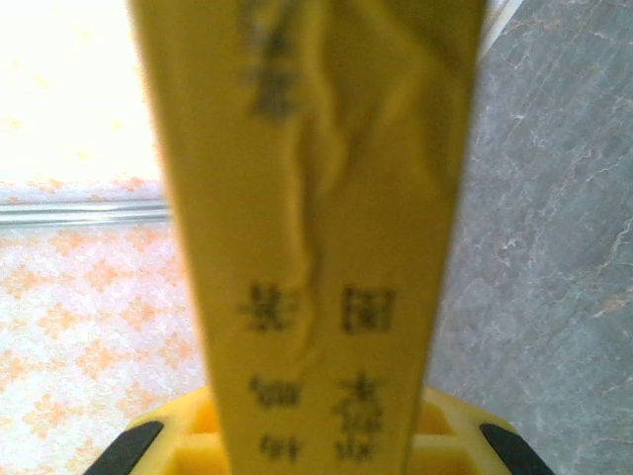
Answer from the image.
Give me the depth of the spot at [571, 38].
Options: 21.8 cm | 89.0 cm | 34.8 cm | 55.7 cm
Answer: 34.8 cm
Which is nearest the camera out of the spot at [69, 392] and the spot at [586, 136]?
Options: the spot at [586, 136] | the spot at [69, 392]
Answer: the spot at [586, 136]
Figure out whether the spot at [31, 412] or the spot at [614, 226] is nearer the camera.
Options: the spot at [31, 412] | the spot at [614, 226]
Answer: the spot at [614, 226]
